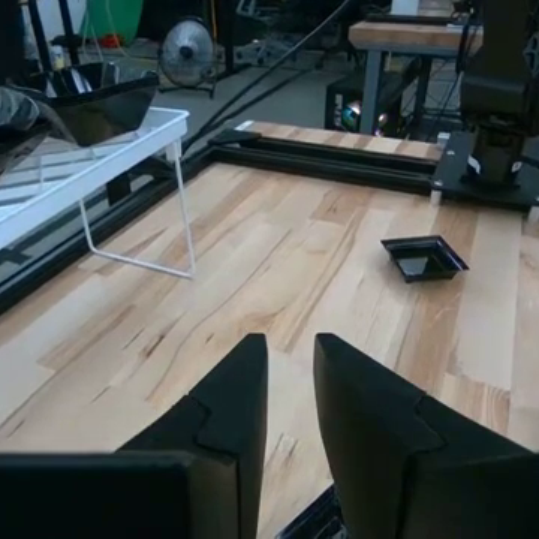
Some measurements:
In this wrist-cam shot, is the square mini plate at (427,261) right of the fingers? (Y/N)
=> Y.
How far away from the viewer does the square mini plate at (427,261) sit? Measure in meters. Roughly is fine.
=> Approx. 0.46 metres.
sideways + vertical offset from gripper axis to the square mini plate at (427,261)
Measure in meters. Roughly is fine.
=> Right 0.16 metres and down 0.09 metres.
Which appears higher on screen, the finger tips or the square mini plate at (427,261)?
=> The square mini plate at (427,261).
